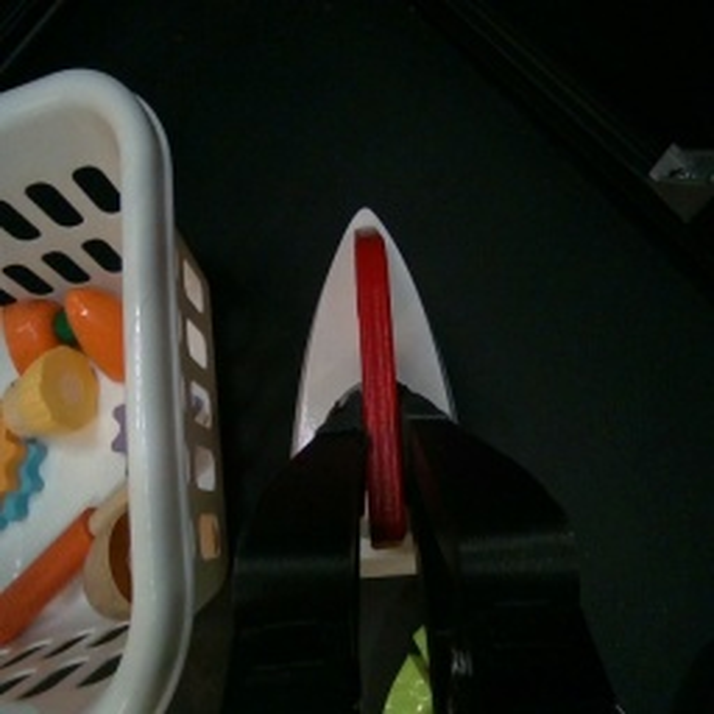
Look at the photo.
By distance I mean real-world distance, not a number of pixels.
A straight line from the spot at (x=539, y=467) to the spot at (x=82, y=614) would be 22.7cm long.
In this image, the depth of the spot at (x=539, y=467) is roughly 20.5cm.
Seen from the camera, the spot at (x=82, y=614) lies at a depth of 21.2cm.
